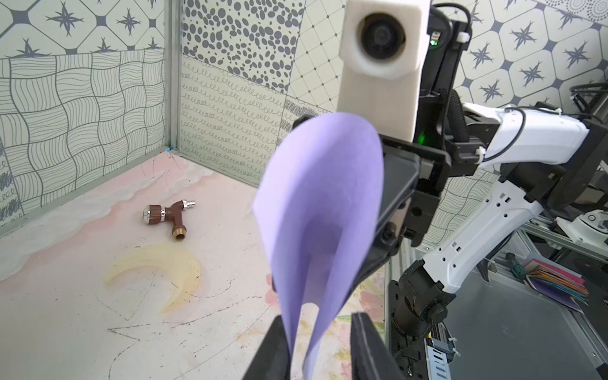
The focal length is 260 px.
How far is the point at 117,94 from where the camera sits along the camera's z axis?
653 mm

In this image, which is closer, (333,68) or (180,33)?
(333,68)

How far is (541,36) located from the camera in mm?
512

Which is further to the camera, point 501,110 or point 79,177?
point 79,177

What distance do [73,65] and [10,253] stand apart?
337 millimetres

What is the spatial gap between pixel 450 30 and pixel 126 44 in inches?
28.08

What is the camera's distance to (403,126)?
151 mm

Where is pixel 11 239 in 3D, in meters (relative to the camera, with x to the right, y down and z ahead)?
(-0.510, 0.080, 0.501)

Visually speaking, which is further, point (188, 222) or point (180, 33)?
point (180, 33)

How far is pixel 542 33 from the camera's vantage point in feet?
1.67

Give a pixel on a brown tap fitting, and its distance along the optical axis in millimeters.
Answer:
[169, 217], 606 millimeters

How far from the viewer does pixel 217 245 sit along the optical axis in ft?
1.97

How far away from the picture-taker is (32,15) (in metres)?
0.45

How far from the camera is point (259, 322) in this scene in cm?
49.2

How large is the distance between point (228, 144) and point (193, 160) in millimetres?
152

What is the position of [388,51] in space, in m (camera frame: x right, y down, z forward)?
(0.037, -0.057, 0.111)

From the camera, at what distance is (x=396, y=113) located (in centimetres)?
14.6

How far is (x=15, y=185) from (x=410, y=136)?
0.70m
